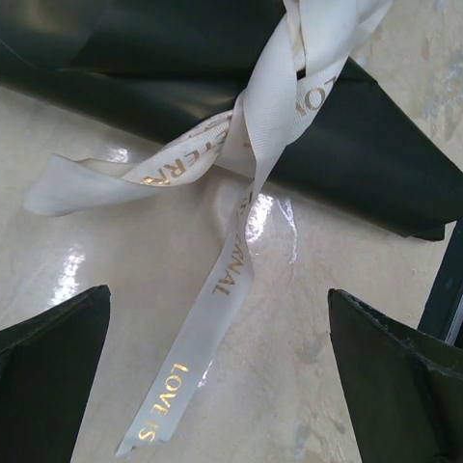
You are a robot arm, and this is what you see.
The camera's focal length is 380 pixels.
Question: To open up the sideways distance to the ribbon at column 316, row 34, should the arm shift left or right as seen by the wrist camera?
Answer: left

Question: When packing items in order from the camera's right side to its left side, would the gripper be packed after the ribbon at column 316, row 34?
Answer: yes

